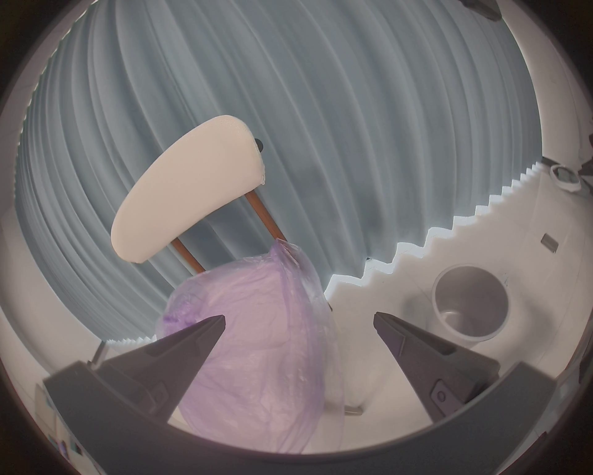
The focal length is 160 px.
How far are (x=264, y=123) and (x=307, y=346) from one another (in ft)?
1.840

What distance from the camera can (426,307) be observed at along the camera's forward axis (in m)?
0.485

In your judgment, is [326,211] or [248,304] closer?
[248,304]

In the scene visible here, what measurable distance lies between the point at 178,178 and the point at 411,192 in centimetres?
78.1

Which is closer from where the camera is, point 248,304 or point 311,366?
point 311,366

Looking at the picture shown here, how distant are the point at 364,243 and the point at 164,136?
0.866m

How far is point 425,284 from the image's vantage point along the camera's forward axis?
1.845 feet

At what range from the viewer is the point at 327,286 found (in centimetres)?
78.2

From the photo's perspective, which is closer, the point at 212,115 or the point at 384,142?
the point at 212,115

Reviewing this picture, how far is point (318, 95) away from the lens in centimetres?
38.9

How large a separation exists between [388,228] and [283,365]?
0.599 m

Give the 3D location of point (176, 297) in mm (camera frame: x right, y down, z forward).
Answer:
(-275, 136, 298)

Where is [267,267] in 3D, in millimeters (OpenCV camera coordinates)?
(-67, 68, 354)

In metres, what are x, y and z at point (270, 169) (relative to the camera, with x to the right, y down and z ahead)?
(-0.088, -0.225, 0.495)

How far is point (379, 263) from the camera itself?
704 millimetres

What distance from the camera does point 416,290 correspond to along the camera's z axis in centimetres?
56.2

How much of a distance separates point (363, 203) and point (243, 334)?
0.560m

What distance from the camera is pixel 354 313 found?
62.1 cm

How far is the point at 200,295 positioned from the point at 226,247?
0.797 feet

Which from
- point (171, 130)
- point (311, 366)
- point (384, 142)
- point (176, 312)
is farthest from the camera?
point (384, 142)

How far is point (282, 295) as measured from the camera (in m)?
0.285

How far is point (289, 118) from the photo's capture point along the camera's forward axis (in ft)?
1.264

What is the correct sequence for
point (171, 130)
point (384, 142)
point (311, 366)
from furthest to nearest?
1. point (384, 142)
2. point (171, 130)
3. point (311, 366)
